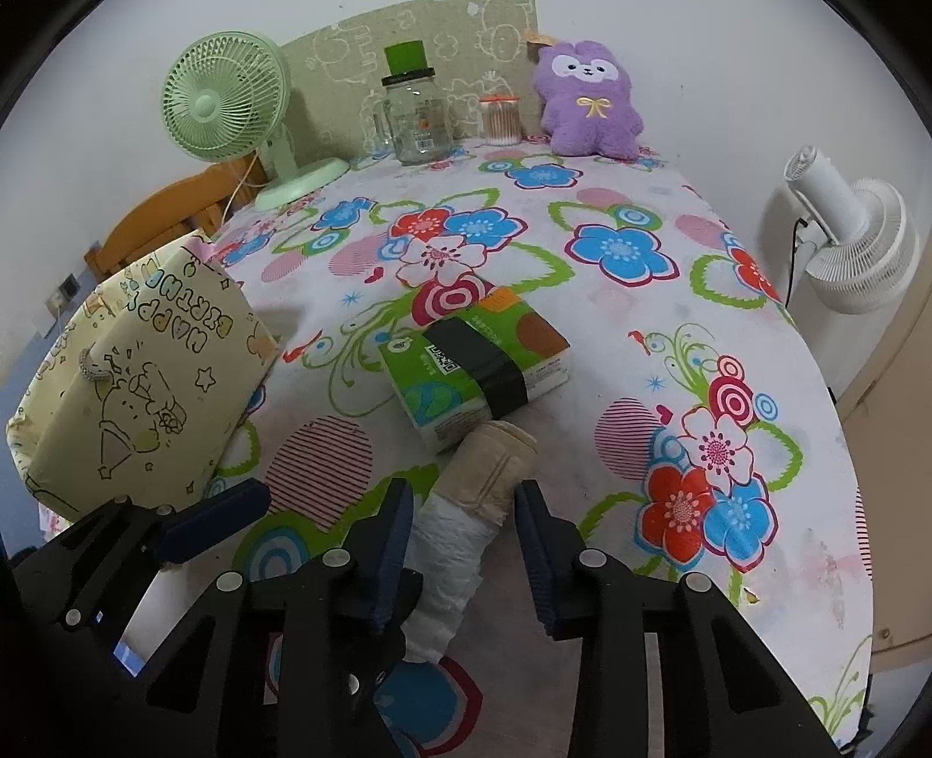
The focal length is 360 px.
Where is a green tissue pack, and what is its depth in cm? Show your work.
Position in the image: (478, 368)
Edge pixels: (401, 402), (550, 324)
Size in the image = √((550 - 401)² + (402 - 324)²) = 168 px
True size ≈ 7.2 cm
Distance = focal length × true size / size in the image = 360 × 7.2 / 168 = 15.4 cm
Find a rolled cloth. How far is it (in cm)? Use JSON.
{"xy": [484, 490], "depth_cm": 11.9}
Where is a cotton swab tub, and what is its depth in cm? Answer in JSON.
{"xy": [501, 120], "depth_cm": 39.7}
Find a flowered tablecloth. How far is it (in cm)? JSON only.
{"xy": [612, 374], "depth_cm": 15.9}
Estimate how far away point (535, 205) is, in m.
0.28
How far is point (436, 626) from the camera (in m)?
0.09
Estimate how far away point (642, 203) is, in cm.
26.7
